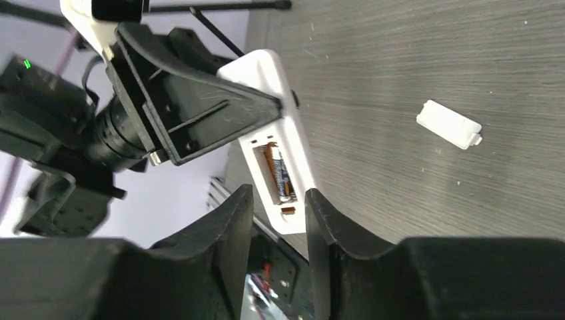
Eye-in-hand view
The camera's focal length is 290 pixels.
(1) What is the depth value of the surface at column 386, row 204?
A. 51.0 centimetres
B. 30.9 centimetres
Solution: B.
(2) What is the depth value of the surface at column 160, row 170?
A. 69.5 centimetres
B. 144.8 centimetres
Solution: A.
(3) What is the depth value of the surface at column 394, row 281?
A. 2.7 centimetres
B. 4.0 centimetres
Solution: B.
